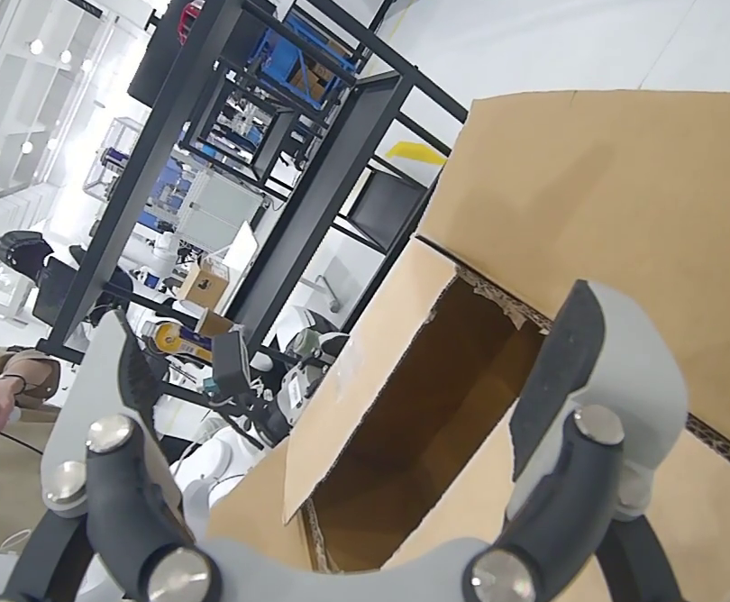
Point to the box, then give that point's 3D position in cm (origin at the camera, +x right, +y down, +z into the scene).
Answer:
(700, 226), at (13.4, -2.9, 16.7)

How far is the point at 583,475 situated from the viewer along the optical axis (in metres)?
0.07

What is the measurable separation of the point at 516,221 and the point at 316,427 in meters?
0.24

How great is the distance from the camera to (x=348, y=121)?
977mm

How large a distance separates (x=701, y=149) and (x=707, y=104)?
0.067 feet

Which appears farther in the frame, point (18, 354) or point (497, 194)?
point (18, 354)

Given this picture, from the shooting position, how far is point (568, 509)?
0.07 m

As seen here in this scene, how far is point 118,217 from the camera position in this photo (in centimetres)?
70.9

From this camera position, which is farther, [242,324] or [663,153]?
[242,324]

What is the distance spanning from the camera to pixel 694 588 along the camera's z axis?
0.14 metres

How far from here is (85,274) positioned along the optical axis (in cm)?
72.7

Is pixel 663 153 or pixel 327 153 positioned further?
pixel 327 153

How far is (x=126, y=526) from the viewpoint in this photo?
0.221 feet

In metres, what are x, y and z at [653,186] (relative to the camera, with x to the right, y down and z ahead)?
(0.130, -0.051, 0.188)

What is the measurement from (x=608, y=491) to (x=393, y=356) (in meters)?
0.26

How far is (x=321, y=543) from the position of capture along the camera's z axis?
33.2 cm

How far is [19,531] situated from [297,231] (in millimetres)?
752

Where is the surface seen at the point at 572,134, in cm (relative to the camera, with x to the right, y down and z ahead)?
(11.8, -9.4, 23.8)
